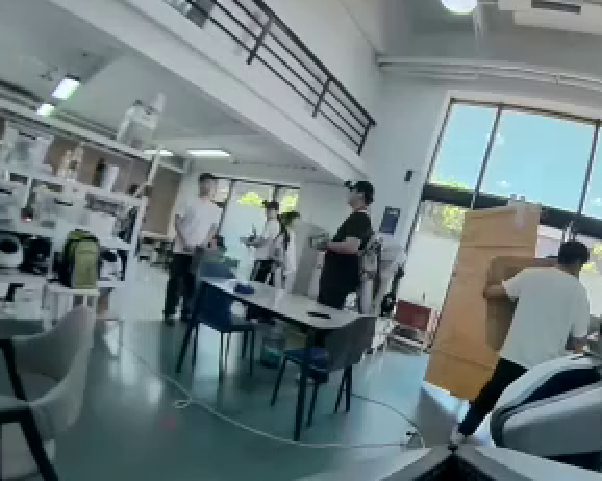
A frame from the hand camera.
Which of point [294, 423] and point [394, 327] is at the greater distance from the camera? point [394, 327]
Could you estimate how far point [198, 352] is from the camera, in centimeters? 296
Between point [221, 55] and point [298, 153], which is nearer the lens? point [221, 55]
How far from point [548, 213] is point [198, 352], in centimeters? 494
